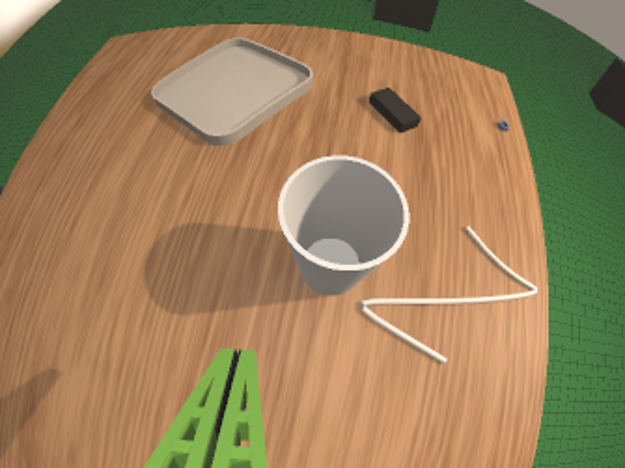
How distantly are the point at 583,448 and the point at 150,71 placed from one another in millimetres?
1946

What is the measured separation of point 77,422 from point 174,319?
0.444 ft

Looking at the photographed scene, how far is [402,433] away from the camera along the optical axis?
199mm

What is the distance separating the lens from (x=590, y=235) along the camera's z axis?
4.323 feet

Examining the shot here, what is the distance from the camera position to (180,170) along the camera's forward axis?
0.957 ft

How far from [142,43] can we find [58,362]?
18.55 inches

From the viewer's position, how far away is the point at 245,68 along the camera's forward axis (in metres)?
0.357

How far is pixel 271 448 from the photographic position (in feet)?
0.630

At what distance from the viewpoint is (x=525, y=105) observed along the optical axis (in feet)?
5.624

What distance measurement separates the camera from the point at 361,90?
1.134ft

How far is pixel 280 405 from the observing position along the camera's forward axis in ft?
0.677

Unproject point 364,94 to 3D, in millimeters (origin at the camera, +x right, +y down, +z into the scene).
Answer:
(60, -162, 343)

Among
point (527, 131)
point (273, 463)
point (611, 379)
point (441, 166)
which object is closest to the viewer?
point (273, 463)

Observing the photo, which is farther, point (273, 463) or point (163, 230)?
point (163, 230)

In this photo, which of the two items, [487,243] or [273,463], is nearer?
[273,463]

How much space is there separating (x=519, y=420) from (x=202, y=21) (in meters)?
2.746

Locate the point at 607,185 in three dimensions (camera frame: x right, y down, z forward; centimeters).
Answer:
(196.0, -41.0, 149.7)
